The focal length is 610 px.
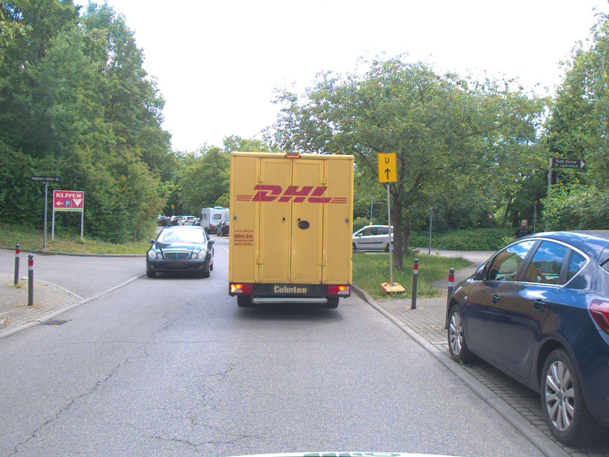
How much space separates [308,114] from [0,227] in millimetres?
15338

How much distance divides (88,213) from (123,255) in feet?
9.67

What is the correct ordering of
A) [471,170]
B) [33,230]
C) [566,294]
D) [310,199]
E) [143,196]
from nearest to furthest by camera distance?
[566,294]
[310,199]
[471,170]
[33,230]
[143,196]

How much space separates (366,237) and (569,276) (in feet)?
102

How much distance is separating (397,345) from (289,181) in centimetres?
342

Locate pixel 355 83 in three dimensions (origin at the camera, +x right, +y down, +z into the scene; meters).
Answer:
(1.31, -3.53, 15.61)

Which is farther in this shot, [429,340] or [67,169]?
[67,169]

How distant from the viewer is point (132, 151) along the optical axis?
34.9m

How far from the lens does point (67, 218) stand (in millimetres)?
27947

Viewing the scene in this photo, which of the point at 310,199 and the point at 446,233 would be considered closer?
the point at 310,199

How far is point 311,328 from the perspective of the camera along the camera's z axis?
363 inches

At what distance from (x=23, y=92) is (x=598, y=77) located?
25.4m

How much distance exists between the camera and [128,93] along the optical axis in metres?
34.8

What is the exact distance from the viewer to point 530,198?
4150 centimetres

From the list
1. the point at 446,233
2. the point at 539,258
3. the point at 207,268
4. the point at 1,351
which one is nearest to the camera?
the point at 539,258

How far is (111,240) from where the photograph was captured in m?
28.8

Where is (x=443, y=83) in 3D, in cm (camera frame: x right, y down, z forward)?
(378, -376, 1659)

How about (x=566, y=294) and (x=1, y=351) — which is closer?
(x=566, y=294)

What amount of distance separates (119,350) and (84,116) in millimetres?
23498

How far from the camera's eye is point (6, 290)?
12.4 meters

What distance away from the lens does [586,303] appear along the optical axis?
13.8ft

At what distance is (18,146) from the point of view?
26.5 m

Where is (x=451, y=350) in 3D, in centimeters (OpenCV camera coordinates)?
(181, 143, 753)
